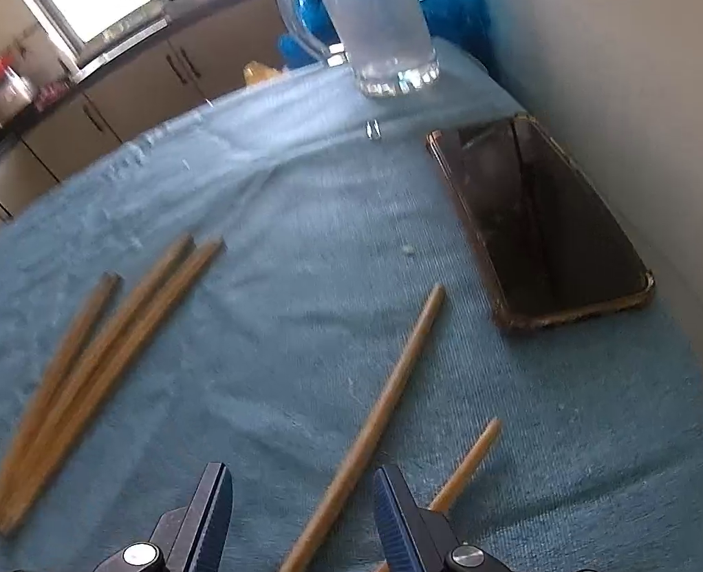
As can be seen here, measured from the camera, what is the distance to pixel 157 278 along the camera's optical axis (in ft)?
0.858

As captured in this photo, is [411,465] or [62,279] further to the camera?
[62,279]

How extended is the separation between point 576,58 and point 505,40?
0.193 meters

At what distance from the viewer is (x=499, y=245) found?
19.6cm

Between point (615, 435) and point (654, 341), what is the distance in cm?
4.9

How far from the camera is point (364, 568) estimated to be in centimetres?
12.4

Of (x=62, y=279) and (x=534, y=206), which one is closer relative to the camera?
(x=534, y=206)

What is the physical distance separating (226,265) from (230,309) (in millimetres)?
38

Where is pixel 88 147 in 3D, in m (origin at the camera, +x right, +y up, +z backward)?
(-0.977, 0.586, -1.348)

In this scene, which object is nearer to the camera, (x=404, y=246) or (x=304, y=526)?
(x=304, y=526)

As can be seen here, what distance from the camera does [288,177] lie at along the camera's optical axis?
0.976 ft

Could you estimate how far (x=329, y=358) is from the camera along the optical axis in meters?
0.188

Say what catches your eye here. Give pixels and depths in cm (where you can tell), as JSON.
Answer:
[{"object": "clear glass mug", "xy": [369, 12]}, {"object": "dark phone", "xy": [541, 219], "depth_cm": 19.7}, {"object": "white wall", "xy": [686, 96]}]

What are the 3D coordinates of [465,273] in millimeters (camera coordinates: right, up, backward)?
(55, 7, -200)

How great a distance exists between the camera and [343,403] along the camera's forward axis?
17.2cm

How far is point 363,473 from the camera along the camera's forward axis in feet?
0.490

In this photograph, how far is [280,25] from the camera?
1164mm

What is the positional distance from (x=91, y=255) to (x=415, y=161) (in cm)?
28.1
